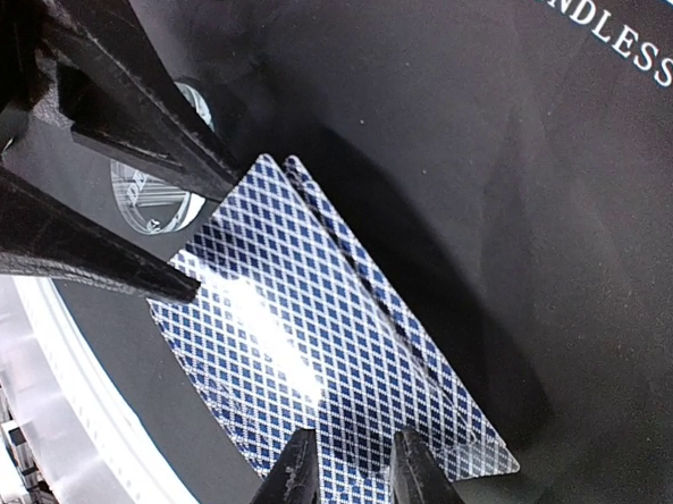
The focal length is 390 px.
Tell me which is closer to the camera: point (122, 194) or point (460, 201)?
point (460, 201)

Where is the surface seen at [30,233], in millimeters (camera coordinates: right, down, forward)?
(-54, -3, 53)

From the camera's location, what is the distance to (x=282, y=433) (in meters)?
0.100

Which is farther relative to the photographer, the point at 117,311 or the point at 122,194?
the point at 117,311

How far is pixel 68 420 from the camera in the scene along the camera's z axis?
0.259 meters

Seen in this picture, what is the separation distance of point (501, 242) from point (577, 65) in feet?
0.150

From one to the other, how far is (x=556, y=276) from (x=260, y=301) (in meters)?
0.074

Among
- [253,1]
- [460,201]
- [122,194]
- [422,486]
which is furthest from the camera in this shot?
[122,194]

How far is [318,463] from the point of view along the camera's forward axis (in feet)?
0.245

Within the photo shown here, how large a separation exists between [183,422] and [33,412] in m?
0.371

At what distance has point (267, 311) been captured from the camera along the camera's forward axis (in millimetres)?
99

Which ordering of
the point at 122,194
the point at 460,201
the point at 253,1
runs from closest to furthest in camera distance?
the point at 460,201, the point at 253,1, the point at 122,194

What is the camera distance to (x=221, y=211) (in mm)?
100

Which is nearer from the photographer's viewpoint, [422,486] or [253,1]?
[422,486]

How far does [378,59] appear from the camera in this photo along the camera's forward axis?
9.1 centimetres

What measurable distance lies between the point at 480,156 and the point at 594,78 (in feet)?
0.110

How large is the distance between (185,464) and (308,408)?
0.116 meters

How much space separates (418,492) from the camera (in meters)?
0.062

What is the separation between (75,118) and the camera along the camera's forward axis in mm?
93

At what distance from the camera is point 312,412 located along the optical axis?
98 mm

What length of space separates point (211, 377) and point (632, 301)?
0.112 m

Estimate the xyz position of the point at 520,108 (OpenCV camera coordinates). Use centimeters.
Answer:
(4.2, -3.3, 7.7)

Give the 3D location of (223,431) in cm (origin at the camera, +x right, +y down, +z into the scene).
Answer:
(-4.7, 7.4, 14.3)
